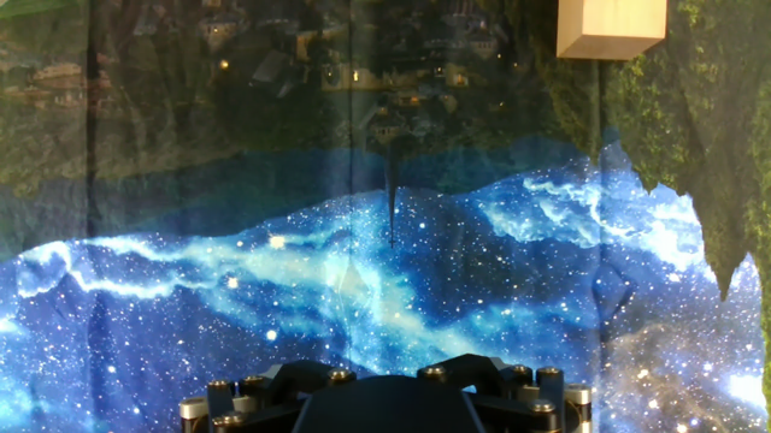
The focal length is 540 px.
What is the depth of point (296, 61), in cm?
43.9
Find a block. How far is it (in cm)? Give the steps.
Position in the image: (608, 29)
Opposite edges: (558, 30), (665, 30)
Span in the image = 665 - 558 = 107 px
Physical span ≈ 7.7 cm
Depth = focal length × physical span / span in the image = 540 × 7.7 / 107 = 38.9 cm
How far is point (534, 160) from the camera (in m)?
0.443
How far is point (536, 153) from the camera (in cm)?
44.2
